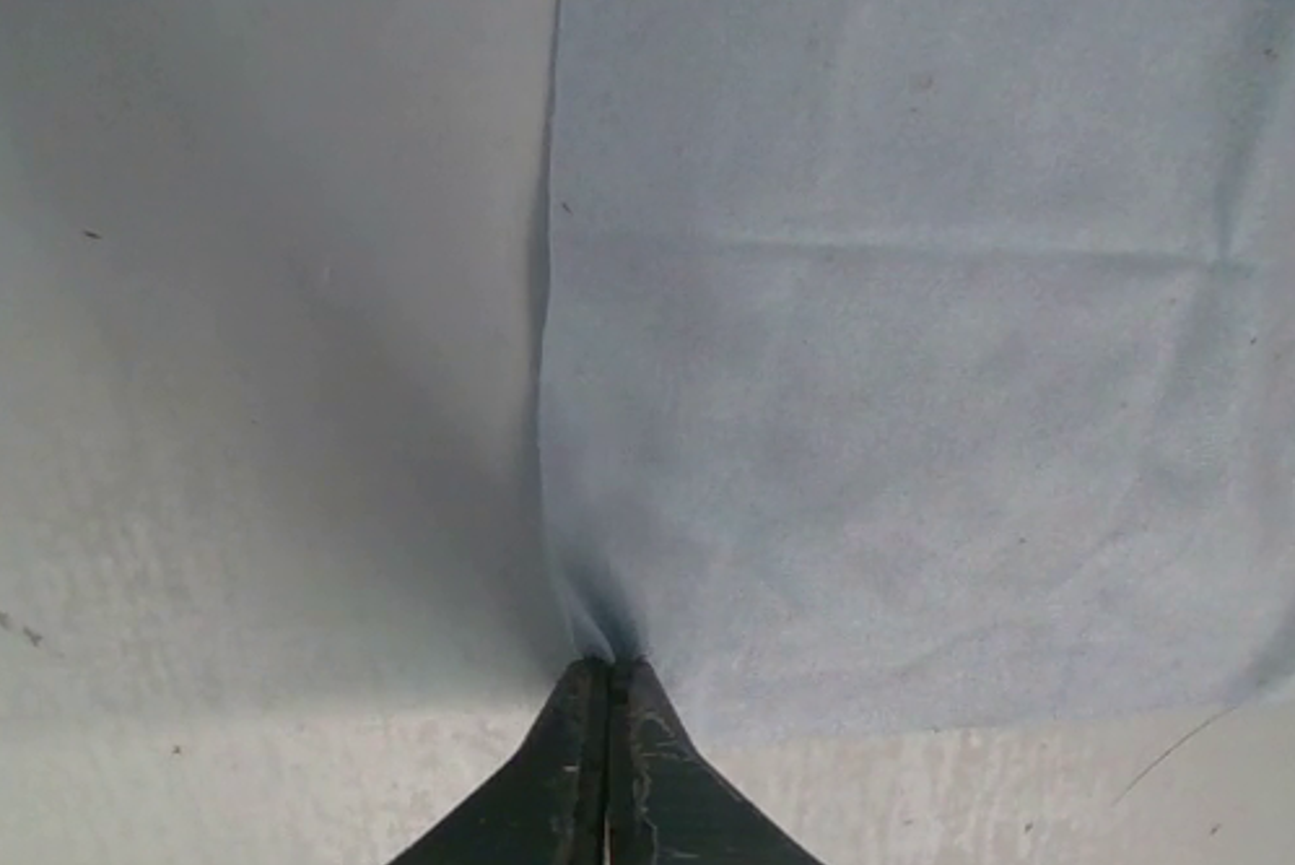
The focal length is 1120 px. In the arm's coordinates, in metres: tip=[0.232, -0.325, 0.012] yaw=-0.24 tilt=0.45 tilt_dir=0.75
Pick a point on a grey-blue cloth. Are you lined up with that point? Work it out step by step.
Grey-blue cloth: at (1039, 209)
Going straight down, the gripper lands at: (603, 671)
Offset right in the picture ~ 0.055 m
Offset up in the picture ~ 0.059 m
Picture right, in the arm's axes = (cos(yaw), sin(yaw)) = (cos(-0.24), sin(-0.24)) = (0.971, -0.238)
Picture up, in the arm's axes = (-sin(yaw), cos(yaw)) = (0.238, 0.971)
Move = offset right * picture right + offset up * picture up = 0.055 * (0.971, -0.238) + 0.059 * (0.238, 0.971) = (0.067, 0.044) m
New position = tip + move = (0.232, -0.325) + (0.067, 0.044) = (0.299, -0.281) m
Distance to move = sqrt(0.067**2 + 0.044**2) = 0.080 m
Lined up (within 0.02 m)? 0.080 >= 0.02, so no
